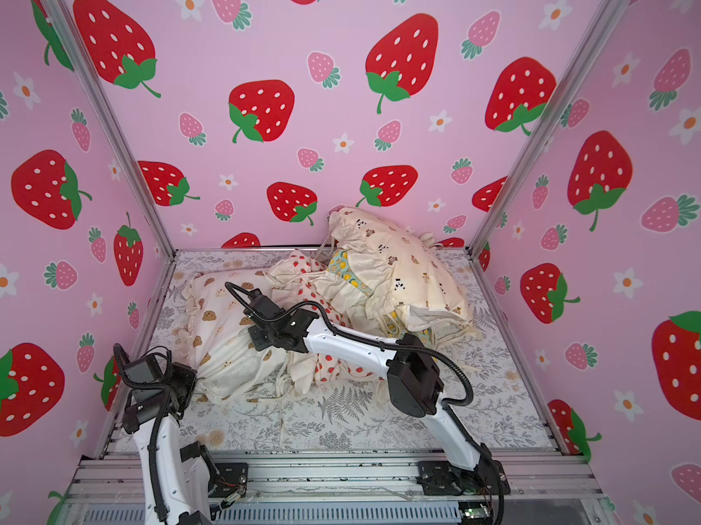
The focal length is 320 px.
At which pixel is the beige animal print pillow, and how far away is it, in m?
(408, 276), 0.872 m
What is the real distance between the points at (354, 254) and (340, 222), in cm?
21.0
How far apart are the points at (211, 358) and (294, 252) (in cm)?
41.1
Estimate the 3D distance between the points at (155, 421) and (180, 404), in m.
0.168
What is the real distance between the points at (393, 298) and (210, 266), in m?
0.690
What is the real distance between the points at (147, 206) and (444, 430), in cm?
106.2
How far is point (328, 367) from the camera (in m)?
0.834
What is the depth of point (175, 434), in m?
0.538
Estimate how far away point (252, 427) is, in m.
0.837
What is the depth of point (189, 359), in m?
0.873
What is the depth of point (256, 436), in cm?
82.3
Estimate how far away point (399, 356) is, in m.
0.565
